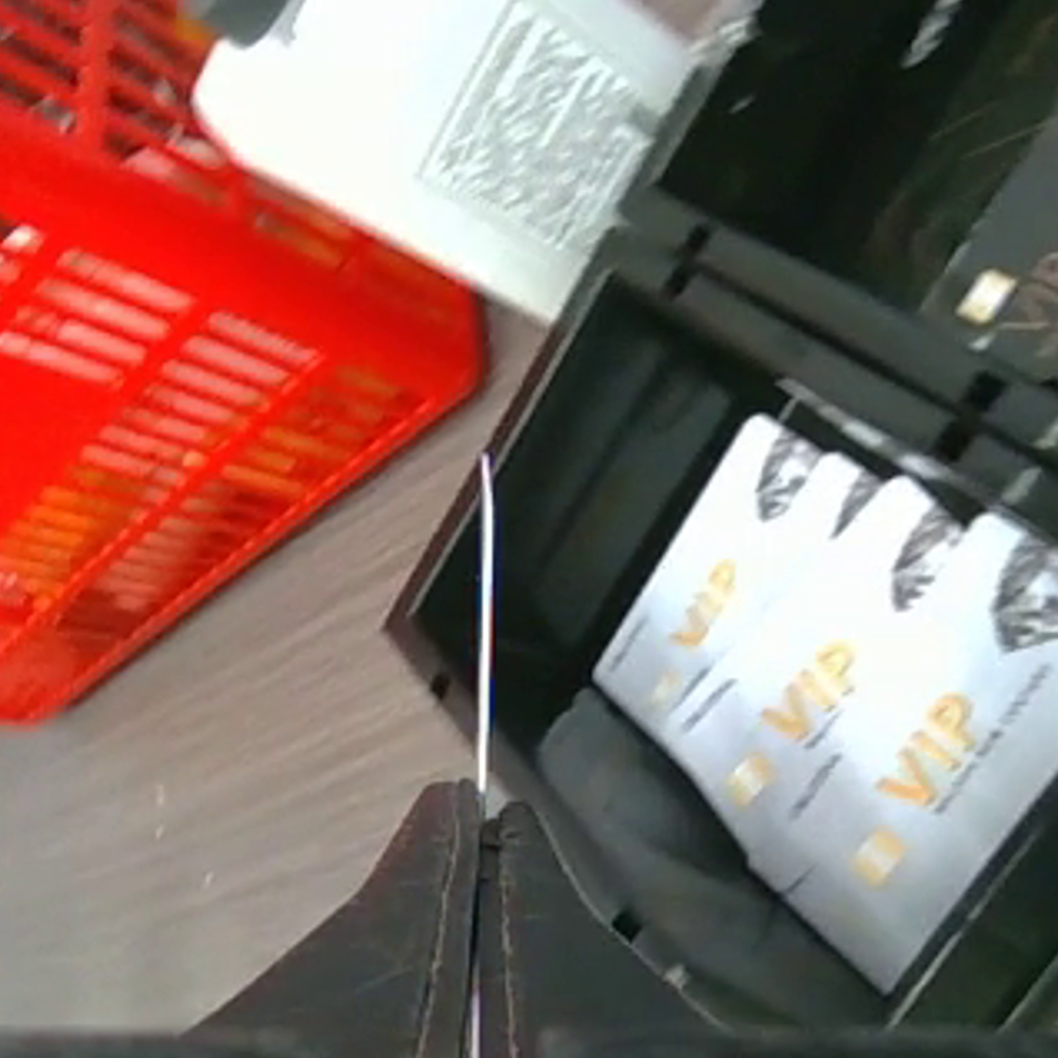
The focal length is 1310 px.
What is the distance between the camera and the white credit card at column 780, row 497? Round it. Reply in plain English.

Maybe 33 cm.

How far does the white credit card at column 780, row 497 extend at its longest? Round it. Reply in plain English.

Looks like 8 cm.

